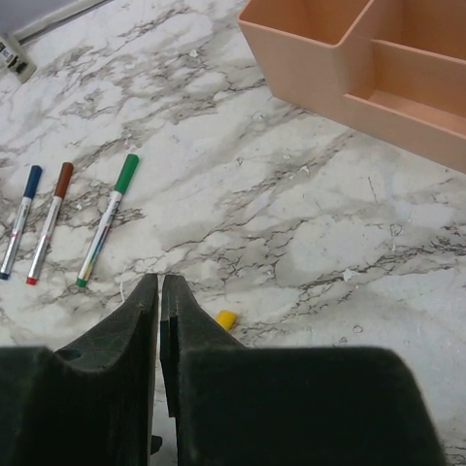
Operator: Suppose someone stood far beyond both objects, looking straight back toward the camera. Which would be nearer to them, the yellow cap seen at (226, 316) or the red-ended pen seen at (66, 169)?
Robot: The red-ended pen
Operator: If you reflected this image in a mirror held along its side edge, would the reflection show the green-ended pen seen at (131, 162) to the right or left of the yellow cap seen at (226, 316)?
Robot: Right
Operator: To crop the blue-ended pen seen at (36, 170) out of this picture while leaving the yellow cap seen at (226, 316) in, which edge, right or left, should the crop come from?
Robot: Left
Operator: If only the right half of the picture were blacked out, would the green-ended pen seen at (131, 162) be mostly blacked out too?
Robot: No
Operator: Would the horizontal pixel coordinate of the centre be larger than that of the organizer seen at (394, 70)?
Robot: No
